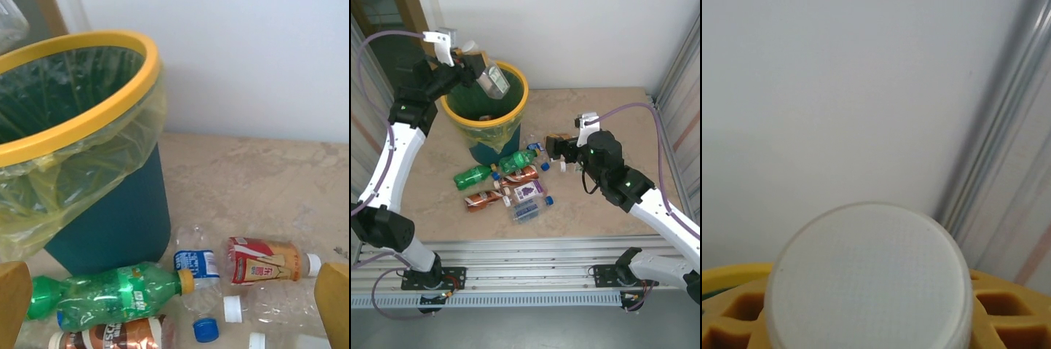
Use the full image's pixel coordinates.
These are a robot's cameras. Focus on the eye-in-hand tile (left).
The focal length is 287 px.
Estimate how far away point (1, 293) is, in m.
0.081
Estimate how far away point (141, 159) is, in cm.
30.6
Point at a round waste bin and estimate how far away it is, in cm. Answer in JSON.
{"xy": [48, 134], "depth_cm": 22.4}
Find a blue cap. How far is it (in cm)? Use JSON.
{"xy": [205, 330], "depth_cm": 35.1}
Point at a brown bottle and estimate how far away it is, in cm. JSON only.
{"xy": [114, 336], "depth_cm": 33.6}
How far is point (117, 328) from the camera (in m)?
0.341
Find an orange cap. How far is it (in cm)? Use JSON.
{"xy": [186, 281], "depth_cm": 35.3}
